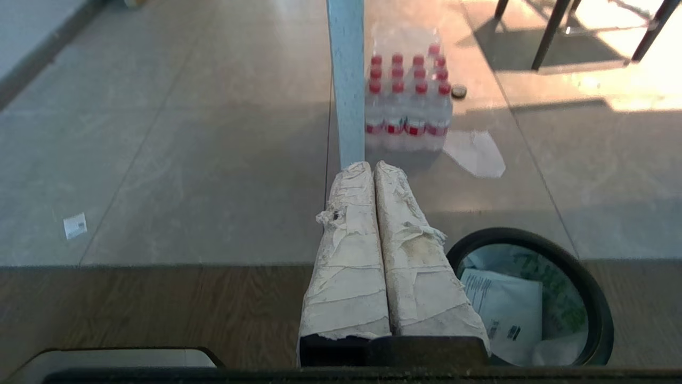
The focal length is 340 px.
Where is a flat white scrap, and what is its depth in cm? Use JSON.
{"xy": [477, 155], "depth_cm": 104.5}
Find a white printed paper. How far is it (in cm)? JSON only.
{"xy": [501, 314], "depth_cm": 55.6}
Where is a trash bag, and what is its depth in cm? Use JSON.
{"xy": [559, 309], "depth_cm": 53.2}
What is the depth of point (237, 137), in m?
1.124
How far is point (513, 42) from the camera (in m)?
1.444
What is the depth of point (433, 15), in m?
1.599
